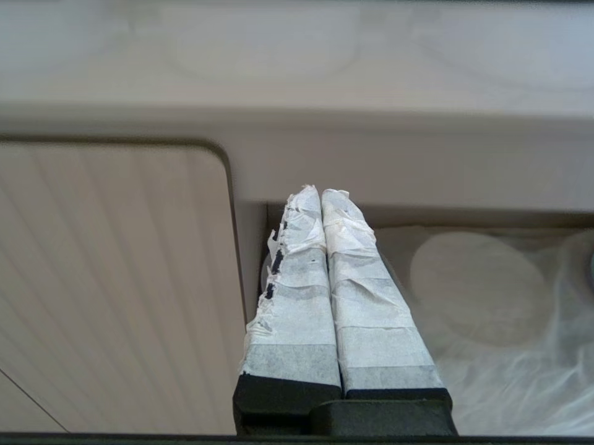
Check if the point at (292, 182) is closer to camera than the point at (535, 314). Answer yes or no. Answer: yes
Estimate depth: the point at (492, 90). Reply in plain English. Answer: 34.4 cm.
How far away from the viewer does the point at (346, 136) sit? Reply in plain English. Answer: About 32.3 cm.
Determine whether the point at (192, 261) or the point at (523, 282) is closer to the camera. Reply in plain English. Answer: The point at (192, 261), it seems.
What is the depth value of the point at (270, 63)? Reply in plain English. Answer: The camera is 36.7 cm from the point at (270, 63).
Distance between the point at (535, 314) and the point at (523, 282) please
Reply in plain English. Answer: Somewhere around 6.4 cm.
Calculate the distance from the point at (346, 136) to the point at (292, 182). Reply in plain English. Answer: approx 6.3 cm
